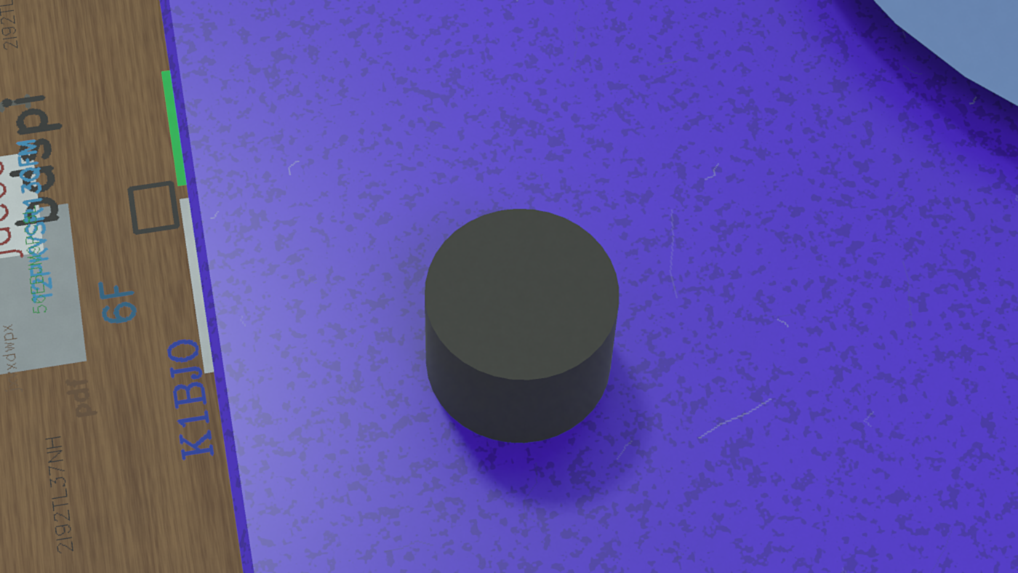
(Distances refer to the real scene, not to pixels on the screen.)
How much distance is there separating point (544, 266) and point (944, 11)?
0.106 meters

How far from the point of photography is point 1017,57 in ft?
1.553

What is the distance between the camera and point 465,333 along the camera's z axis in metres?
0.426

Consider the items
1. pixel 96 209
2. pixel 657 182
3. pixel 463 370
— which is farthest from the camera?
pixel 96 209

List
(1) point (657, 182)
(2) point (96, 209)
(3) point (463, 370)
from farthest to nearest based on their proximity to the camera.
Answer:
(2) point (96, 209) > (1) point (657, 182) > (3) point (463, 370)

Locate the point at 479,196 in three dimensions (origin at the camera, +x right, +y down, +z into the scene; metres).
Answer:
(-0.006, -0.018, 0.470)

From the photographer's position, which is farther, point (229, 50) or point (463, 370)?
point (229, 50)

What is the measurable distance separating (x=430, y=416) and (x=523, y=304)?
1.30 inches

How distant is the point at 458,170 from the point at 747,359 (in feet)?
0.228

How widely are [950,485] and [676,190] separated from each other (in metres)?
0.080

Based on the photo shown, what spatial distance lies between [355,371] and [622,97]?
81mm

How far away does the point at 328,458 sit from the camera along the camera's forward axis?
44.2 cm

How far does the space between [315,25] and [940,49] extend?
0.416 feet

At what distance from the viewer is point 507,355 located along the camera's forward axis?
0.424 meters

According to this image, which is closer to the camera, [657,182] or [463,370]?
[463,370]

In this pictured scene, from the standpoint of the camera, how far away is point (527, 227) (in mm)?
437

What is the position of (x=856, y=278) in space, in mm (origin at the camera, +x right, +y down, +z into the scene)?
(68, -2, 463)

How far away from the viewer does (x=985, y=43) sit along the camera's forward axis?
475mm

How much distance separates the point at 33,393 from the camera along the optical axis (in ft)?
4.903

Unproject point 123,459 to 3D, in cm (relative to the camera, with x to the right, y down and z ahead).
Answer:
(-23.8, 10.7, 147.4)

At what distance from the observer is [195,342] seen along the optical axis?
1.514 m

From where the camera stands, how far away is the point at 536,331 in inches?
16.78
